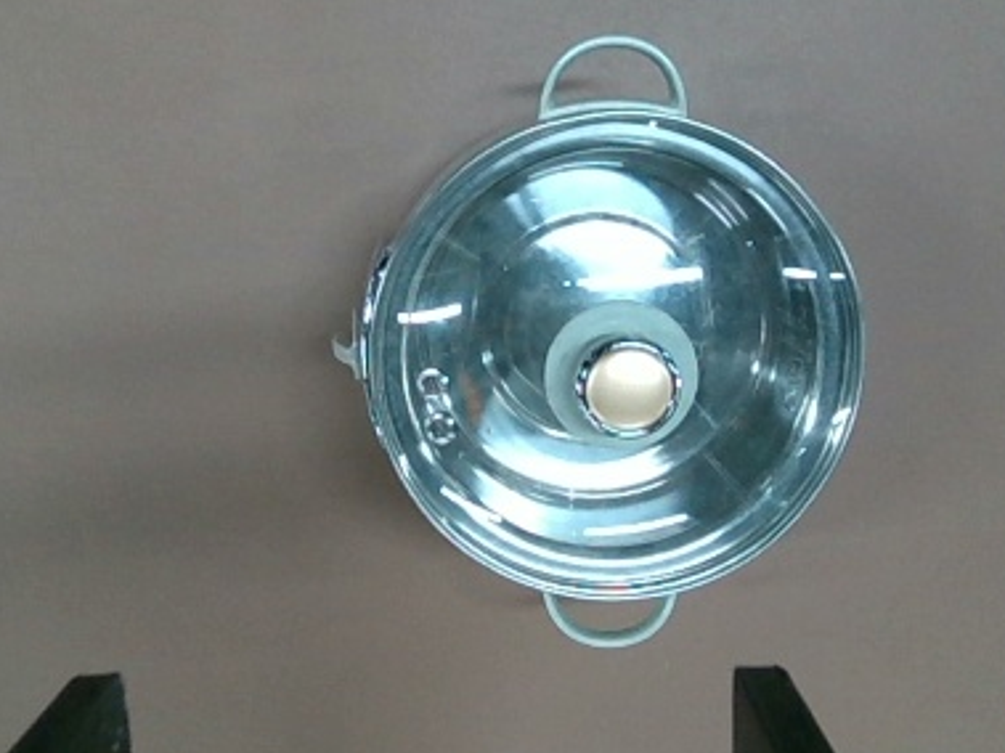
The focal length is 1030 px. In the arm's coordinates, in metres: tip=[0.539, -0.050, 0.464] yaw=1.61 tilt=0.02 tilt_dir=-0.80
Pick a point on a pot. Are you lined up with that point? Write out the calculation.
Pot: at (603, 351)
Going straight down, the gripper lands at: (485, 323)
Offset right in the image ≈ 0.054 m
Offset up in the image ≈ 0.006 m (as if seen from straight overhead; perspective puts the point's pixel below the landing spot)
Image right, in the arm's axes = (cos(yaw), sin(yaw)) = (cos(1.61), sin(1.61)) = (-0.039, 0.999)
Image up, in the arm's axes = (-sin(yaw), cos(yaw)) = (-0.999, -0.039)
Move = offset right × image right + offset up × image up = 0.054 × (-0.039, 0.999) + 0.006 × (-0.999, -0.039) = (-0.008, 0.054) m
Target = tip + move = (0.539, -0.050) + (-0.008, 0.054) = (0.531, 0.004) m
Length of the move = √((-0.008)² + 0.054²) = 0.055 m
Lined up (within 0.02 m)? 0.055 ≥ 0.02, so no
